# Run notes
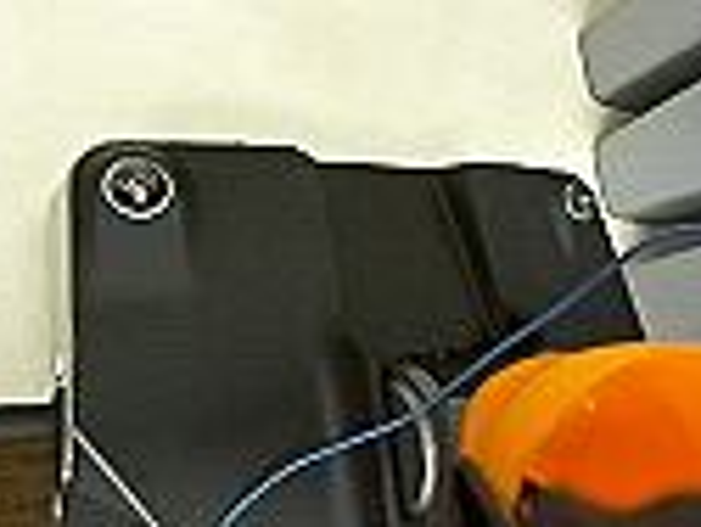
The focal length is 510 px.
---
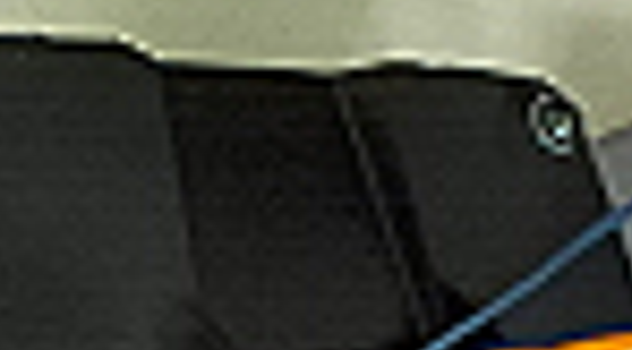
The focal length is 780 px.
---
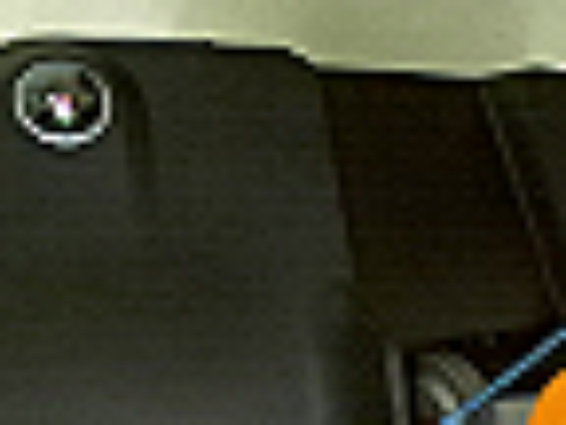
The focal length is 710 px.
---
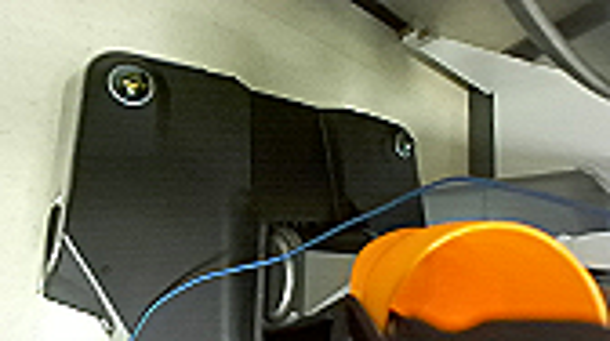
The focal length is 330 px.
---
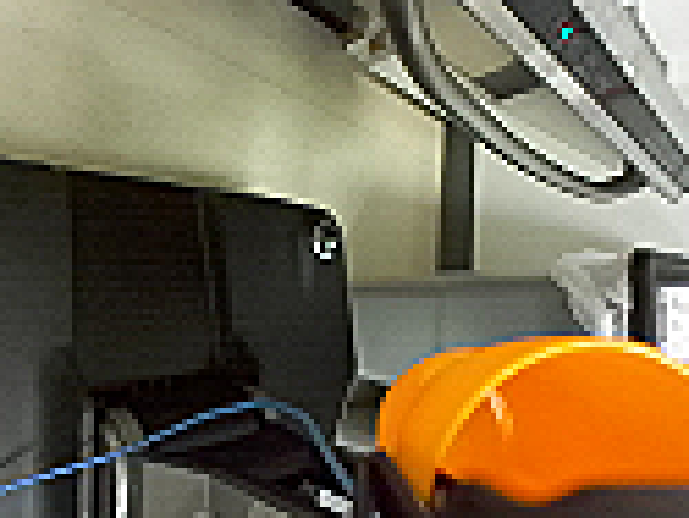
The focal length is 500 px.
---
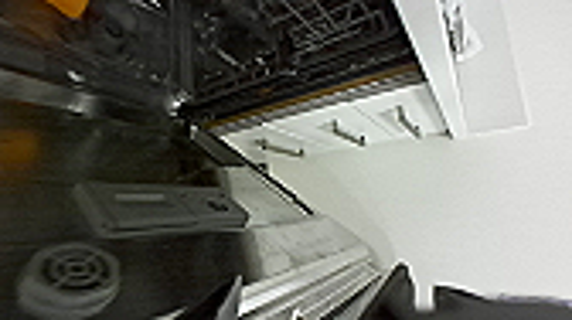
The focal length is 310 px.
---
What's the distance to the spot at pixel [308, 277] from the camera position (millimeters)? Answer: 365 mm
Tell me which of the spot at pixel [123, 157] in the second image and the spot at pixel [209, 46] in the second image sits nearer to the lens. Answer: the spot at pixel [123, 157] in the second image
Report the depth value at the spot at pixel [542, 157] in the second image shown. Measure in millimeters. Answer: 690 mm
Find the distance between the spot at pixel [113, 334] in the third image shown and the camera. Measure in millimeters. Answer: 430 mm
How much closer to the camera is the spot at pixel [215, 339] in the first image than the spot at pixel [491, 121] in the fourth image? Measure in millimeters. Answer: 907 mm
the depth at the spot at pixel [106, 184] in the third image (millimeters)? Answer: 457 mm
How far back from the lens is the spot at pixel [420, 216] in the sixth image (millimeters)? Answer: 1070 mm
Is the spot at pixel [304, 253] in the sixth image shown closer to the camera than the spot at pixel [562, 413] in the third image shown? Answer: no
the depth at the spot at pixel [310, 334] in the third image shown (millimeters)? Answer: 447 mm
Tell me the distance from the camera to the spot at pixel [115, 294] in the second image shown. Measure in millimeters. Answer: 440 mm
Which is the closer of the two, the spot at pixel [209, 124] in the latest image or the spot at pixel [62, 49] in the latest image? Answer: the spot at pixel [62, 49] in the latest image
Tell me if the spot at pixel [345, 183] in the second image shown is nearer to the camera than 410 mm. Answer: no
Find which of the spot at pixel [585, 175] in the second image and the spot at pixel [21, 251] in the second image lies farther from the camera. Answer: the spot at pixel [585, 175] in the second image
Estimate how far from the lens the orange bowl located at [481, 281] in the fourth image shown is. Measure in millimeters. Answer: 150 mm
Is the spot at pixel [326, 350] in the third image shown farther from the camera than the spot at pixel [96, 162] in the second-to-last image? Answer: no
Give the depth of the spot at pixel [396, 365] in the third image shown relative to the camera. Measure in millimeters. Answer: 407 mm
